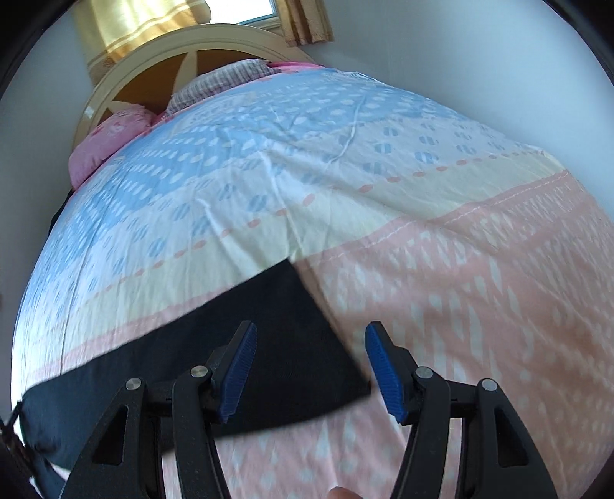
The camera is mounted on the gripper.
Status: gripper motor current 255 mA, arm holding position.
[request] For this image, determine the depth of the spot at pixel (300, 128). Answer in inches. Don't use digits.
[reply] Fourteen inches.
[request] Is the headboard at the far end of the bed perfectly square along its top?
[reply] No, its top is curved.
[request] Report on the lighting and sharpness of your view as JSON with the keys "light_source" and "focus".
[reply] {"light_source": "daylight from a window", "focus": "slightly soft"}
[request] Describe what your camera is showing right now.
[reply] I see a bedroom with a bed under a patterned cover, a piece of dark cloth lying on it, pillows by a curved headboard, a curtained window behind, and my two gripper fingers in the foreground.
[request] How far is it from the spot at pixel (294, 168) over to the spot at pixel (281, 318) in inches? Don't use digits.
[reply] Seven inches.
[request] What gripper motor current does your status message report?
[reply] The reported gripper motor current is 255 mA.
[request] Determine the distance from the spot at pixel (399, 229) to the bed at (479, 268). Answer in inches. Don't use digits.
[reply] Three inches.
